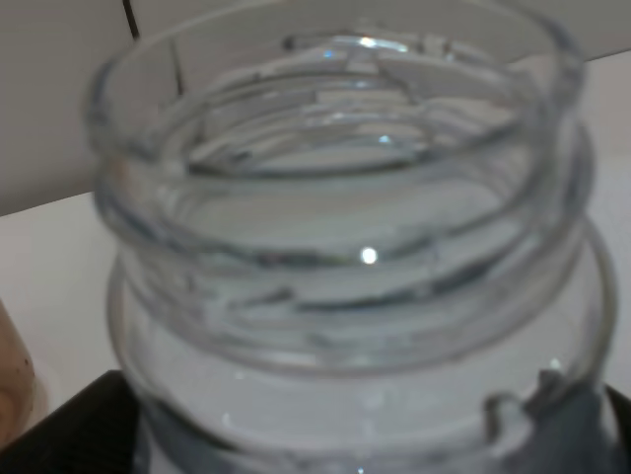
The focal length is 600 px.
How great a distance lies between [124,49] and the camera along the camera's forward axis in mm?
310

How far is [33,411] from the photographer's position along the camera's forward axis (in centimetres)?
19.8
